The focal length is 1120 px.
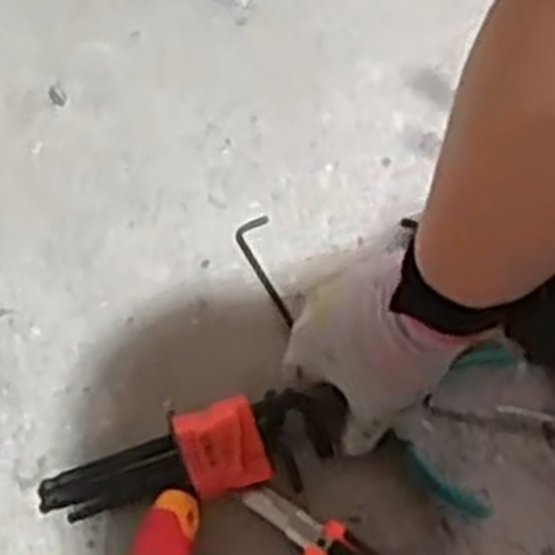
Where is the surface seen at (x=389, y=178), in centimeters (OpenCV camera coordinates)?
(8.0, -7.0, 81.2)

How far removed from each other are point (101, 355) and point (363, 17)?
344 millimetres

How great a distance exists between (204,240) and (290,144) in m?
0.104

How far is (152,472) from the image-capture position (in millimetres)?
686

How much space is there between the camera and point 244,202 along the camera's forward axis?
0.794 m

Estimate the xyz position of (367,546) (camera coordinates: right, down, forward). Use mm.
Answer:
(54, 162, 667)

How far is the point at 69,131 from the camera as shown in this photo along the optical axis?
831 millimetres

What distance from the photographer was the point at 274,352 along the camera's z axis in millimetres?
746

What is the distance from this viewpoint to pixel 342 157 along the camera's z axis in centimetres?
82.1

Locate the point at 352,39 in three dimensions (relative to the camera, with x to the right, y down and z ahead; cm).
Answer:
(5.7, -17.9, 87.0)

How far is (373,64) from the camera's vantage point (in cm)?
85.9

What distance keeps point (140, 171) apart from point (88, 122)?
0.059 m

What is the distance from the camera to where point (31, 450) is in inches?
27.37

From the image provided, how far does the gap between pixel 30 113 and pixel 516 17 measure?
1.620 feet

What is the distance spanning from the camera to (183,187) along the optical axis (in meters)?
0.788

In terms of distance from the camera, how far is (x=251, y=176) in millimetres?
804
